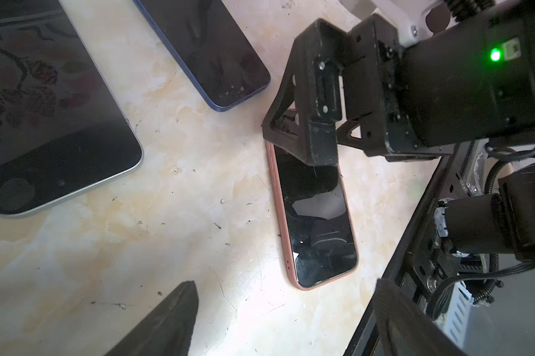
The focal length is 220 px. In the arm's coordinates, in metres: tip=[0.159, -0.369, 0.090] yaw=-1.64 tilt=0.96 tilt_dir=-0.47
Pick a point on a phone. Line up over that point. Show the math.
Phone: at (314, 225)
Spot straight below the gripper: (229, 282)
Offset right in the image: about 0.070 m
Offset up in the image: about 0.042 m
Image right, in the arm's axes = (cos(yaw), sin(yaw)) = (cos(-1.64), sin(-1.64)) = (-0.069, -0.998)
Image up, in the arm's axes = (-sin(yaw), cos(yaw)) = (0.998, -0.069)
Move = offset right * image right + offset up * image up = 0.070 * (-0.069, -0.998) + 0.042 * (0.998, -0.069) = (0.037, -0.073) m
Target = tip + move = (0.159, -0.369) + (0.037, -0.073) = (0.196, -0.442) m
Distance to move = sqrt(0.037^2 + (-0.073)^2) = 0.082 m
Lined up before moving (within 0.02 m)? 0.082 >= 0.02, so no
